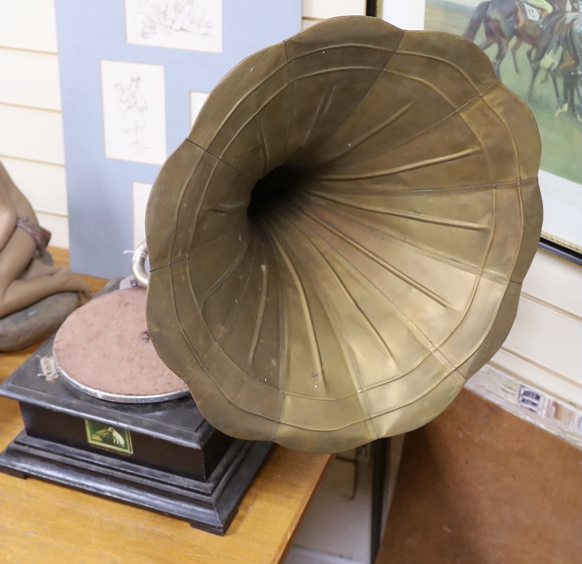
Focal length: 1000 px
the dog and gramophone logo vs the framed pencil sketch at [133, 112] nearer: dog and gramophone logo
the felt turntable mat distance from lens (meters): 1.5
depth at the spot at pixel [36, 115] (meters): 2.0
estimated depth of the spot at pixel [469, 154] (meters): 1.4
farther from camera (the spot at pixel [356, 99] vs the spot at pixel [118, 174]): spot at pixel [118, 174]
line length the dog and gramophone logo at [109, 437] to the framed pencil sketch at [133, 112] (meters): 0.6
